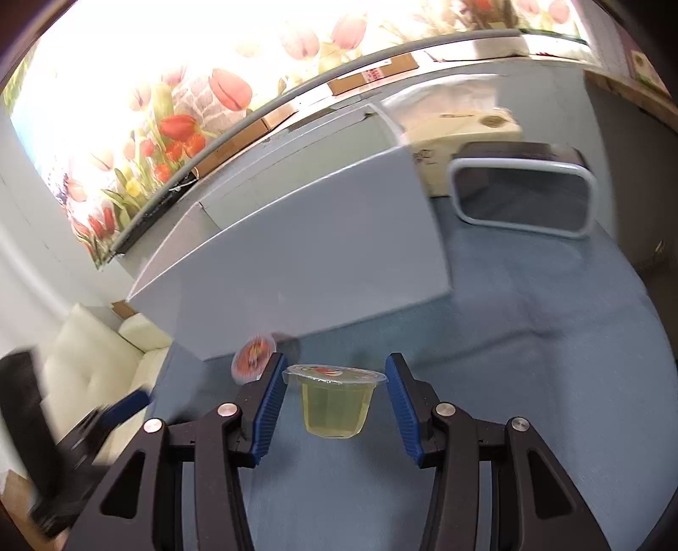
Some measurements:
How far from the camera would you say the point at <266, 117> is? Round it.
Estimated at 44 cm.

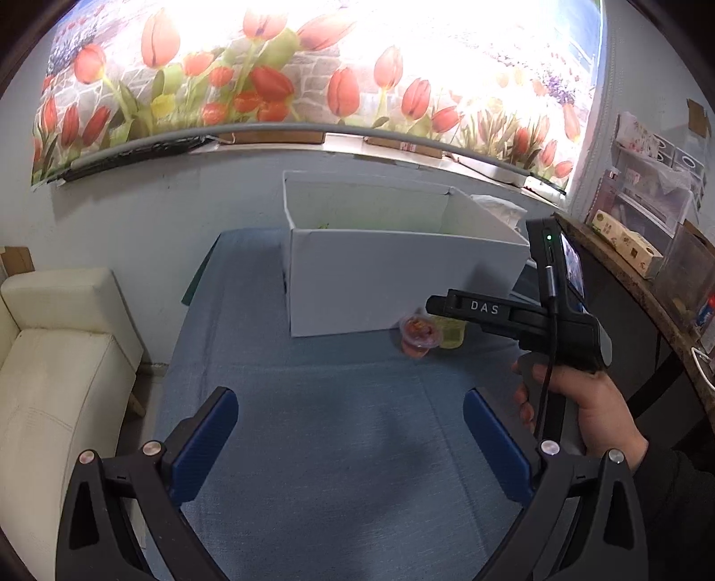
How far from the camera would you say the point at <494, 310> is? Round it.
Estimated at 18 cm.

